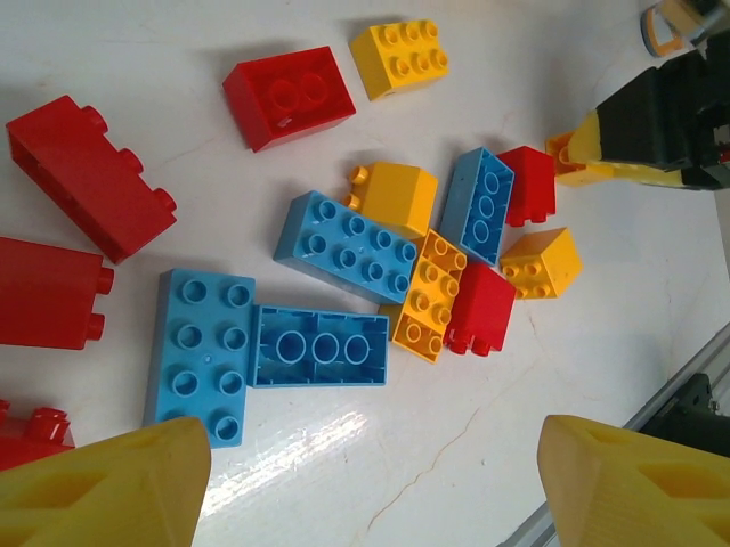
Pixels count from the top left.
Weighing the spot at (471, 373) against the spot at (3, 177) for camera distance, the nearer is the spot at (3, 177).
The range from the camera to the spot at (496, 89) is 31.0cm.
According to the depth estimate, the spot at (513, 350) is 29.7cm from the camera.
